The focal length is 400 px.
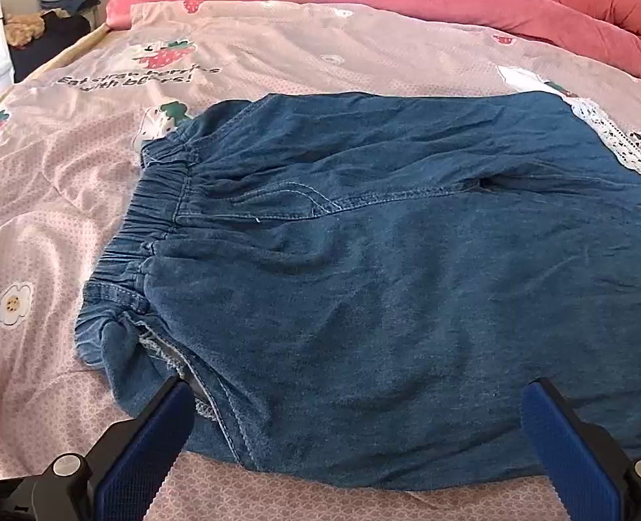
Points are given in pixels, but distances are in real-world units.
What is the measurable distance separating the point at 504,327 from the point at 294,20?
24.55 inches

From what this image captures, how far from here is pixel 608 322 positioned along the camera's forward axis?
0.195 metres

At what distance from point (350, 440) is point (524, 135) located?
1.116ft

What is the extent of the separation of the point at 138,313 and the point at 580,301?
24.8 centimetres

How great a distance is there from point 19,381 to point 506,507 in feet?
0.881

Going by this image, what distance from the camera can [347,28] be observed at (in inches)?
22.87

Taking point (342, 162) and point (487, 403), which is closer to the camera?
point (487, 403)

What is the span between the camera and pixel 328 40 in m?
0.540

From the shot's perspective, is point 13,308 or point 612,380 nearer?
point 612,380

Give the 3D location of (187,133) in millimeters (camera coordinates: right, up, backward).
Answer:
(-109, 103, -302)

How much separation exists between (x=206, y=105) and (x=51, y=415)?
31.9 centimetres

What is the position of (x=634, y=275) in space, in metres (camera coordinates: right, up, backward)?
(0.222, -0.009, -0.221)

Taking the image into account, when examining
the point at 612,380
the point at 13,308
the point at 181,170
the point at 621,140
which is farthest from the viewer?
the point at 621,140

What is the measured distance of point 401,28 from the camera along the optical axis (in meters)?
0.582

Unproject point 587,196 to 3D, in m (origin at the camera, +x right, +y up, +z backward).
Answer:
(0.223, 0.057, -0.279)

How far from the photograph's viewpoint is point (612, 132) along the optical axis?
1.247 ft

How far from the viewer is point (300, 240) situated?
0.799 feet

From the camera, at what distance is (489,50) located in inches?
21.37

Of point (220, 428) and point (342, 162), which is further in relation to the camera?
point (342, 162)

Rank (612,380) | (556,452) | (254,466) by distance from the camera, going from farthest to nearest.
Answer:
(612,380) > (254,466) > (556,452)

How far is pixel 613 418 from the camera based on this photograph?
0.518ft

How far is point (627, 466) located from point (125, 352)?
7.40 inches

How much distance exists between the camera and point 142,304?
18.3 centimetres
